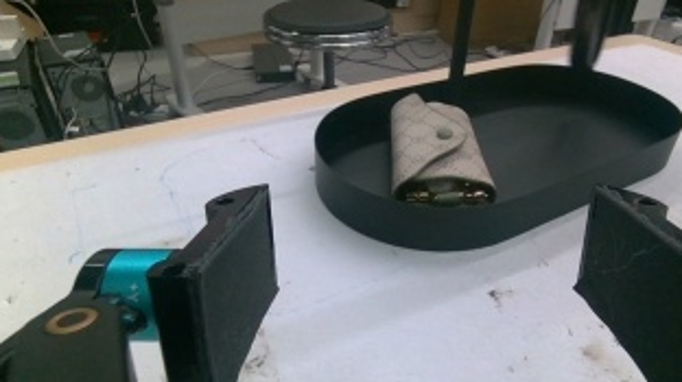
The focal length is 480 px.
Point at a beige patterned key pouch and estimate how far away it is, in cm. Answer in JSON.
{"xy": [442, 177], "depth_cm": 27.9}
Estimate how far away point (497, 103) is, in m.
0.428
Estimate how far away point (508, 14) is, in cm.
245.7
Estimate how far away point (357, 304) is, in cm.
23.1
